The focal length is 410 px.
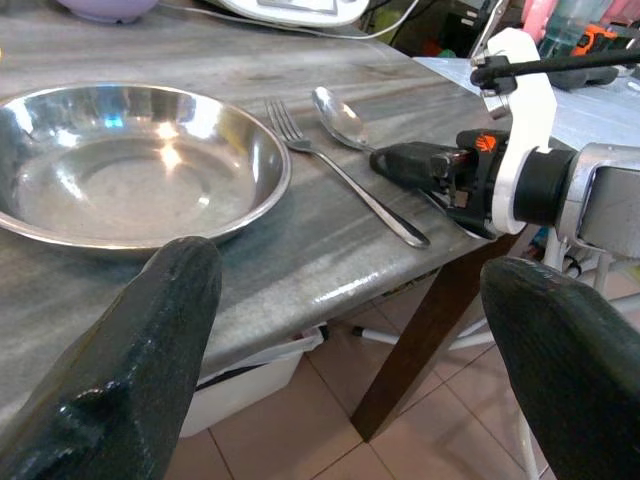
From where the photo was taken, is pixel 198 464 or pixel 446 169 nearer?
pixel 446 169

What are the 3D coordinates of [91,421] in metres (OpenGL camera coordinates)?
(-0.031, -0.024, -0.053)

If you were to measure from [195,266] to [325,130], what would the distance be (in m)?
0.288

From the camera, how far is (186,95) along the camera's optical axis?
0.268 metres

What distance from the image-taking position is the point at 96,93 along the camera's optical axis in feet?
0.813

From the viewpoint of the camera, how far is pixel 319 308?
20.5 cm

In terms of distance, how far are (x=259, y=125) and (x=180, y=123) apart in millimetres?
54

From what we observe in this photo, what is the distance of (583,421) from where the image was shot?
0.065 m

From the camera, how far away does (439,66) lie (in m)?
0.632

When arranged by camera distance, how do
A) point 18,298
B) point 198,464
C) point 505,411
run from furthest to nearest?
point 505,411 → point 198,464 → point 18,298

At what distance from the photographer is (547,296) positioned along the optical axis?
7.5 cm

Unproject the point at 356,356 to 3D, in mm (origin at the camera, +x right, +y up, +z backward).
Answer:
(84, -280, -969)

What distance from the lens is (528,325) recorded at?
8.0cm

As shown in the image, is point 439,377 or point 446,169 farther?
point 439,377

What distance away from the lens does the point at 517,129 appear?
0.752ft

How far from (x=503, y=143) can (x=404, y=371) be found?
54.4 cm

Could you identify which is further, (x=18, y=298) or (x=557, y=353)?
(x=18, y=298)

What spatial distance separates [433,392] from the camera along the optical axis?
95.0cm

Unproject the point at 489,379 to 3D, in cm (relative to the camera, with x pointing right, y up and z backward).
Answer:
(42.5, -35.3, -101.2)

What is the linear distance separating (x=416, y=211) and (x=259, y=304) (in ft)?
0.470

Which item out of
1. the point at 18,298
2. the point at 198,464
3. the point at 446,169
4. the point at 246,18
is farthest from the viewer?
the point at 198,464

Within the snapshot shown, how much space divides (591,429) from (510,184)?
0.190m

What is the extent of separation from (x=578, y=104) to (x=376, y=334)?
0.631m
